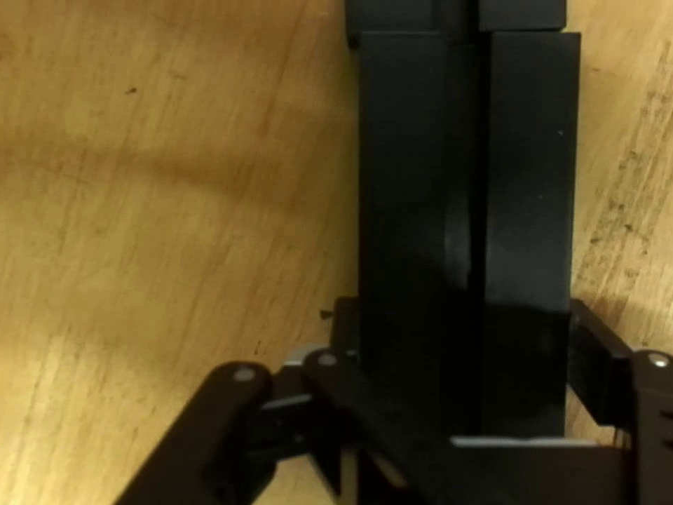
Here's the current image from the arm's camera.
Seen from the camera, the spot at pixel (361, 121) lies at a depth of 14.3 cm.
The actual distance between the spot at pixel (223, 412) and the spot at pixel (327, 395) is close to 2.1 cm.
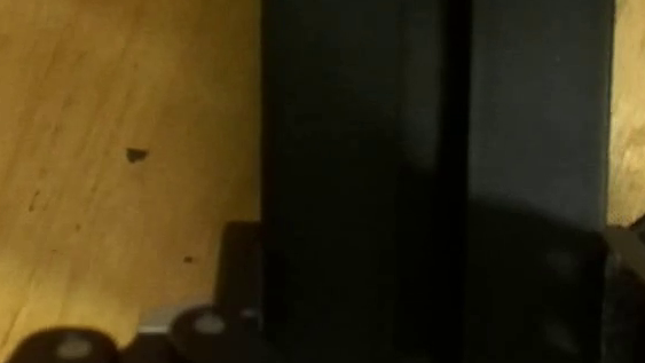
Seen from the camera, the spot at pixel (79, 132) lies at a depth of 18.9 cm.
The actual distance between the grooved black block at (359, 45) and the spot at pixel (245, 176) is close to 6.1 cm.
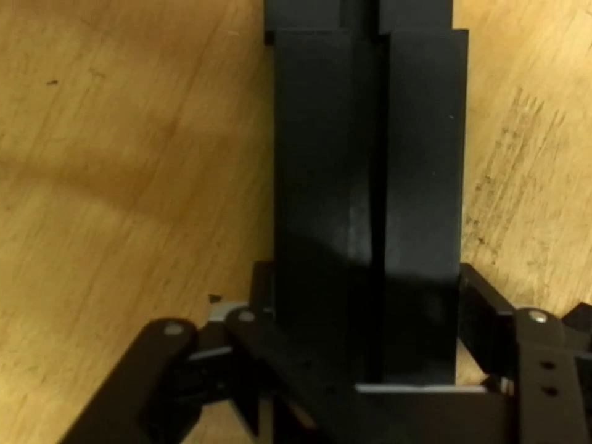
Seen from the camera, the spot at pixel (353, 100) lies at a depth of 15.5 cm.
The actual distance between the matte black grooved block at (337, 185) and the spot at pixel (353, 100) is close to 3.1 cm.
